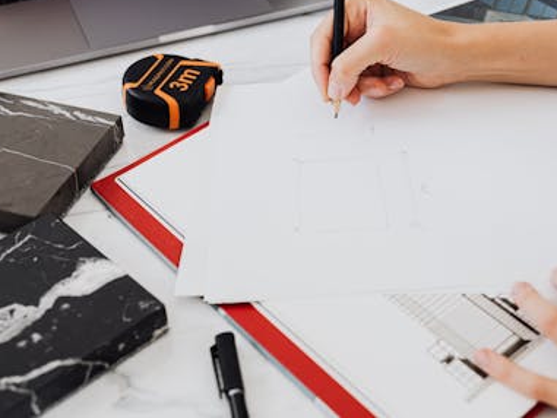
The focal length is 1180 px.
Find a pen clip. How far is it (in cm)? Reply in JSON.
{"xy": [217, 370], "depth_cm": 77.0}
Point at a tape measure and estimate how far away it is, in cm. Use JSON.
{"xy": [170, 89], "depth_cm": 93.2}
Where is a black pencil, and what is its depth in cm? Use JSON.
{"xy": [338, 19], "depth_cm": 91.8}
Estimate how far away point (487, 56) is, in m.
0.947
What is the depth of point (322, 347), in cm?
76.8
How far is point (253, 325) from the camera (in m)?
0.786
